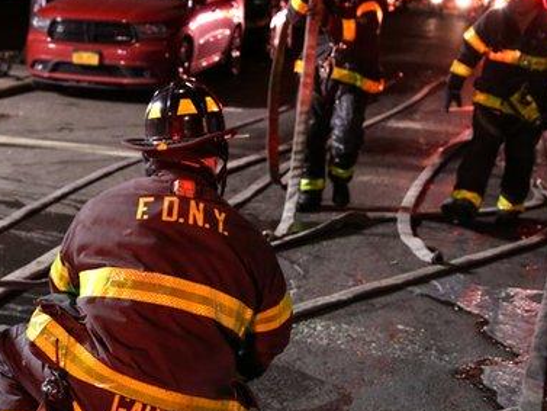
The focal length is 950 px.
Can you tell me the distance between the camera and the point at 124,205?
2.57 meters

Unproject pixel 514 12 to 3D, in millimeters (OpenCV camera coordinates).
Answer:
(1639, -1329, 6745)

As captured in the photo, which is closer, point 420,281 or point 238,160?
point 420,281

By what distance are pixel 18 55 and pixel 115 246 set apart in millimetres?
11187

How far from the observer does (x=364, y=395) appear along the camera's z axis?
4.06m

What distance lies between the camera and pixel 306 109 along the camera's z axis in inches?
250

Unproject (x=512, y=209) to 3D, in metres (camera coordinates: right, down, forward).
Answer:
(1.70, 0.03, 7.06)

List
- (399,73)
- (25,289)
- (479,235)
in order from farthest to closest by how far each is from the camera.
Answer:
(399,73) > (479,235) > (25,289)

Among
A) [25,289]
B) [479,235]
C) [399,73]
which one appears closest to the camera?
[25,289]

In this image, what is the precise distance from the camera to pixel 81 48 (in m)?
10.9

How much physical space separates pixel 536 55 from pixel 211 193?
4.59 meters

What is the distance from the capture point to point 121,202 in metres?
2.58

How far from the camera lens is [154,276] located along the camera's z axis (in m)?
2.48

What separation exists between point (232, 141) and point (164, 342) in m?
6.98

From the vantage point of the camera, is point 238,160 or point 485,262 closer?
point 485,262

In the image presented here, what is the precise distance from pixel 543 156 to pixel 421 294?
5.00m

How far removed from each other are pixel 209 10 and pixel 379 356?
8807 mm

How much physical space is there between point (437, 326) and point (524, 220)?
259 centimetres

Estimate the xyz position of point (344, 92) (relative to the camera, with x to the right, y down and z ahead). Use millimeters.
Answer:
(492, -800, 6786)

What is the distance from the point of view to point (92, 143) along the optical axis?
28.0ft

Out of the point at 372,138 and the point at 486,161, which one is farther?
the point at 372,138

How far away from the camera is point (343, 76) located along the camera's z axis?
673 cm

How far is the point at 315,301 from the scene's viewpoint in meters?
4.85
